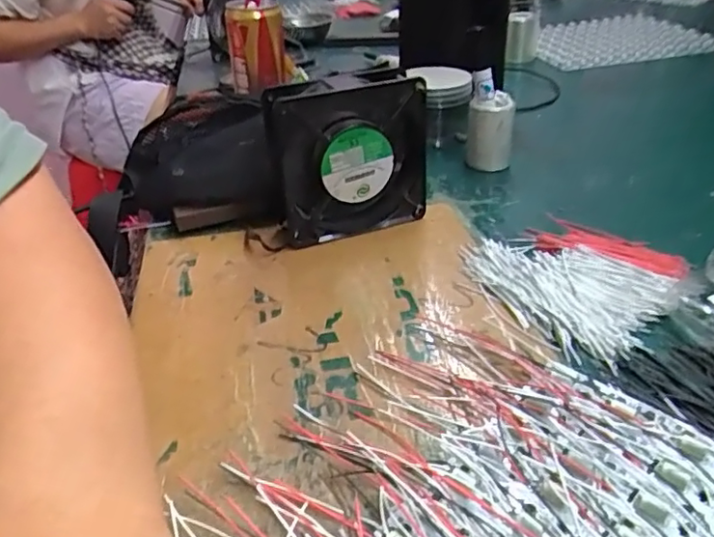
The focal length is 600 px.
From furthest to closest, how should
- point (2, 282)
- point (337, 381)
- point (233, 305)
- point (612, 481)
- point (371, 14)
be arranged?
point (371, 14)
point (233, 305)
point (337, 381)
point (612, 481)
point (2, 282)

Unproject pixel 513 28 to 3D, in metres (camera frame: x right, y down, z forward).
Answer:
(0.213, -0.326, 0.812)

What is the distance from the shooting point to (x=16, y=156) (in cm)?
26.8

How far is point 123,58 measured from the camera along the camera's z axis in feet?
4.257

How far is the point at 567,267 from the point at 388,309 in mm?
129

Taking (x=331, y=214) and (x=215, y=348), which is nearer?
(x=215, y=348)

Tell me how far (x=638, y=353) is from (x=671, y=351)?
2.1cm

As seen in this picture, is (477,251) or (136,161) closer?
(477,251)

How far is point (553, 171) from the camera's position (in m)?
0.560

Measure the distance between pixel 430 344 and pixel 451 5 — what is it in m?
0.646

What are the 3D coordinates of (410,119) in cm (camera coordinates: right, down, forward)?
(4.2, -11.7, 46.9)

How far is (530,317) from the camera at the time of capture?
0.380 meters

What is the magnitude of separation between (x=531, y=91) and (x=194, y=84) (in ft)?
1.724

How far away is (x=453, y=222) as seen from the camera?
49.8cm

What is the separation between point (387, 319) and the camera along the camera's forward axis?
1.308 ft

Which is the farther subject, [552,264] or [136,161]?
[136,161]

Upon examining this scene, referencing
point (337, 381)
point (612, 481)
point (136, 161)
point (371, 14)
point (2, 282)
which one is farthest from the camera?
point (371, 14)

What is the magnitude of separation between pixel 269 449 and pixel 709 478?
21.2cm

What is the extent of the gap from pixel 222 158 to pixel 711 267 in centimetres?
38.7

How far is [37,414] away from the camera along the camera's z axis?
0.200 m

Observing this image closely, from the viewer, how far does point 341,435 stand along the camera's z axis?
0.314 m

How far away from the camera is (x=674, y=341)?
0.359m

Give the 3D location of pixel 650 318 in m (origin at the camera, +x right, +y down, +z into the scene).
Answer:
(0.186, 0.031, 0.378)
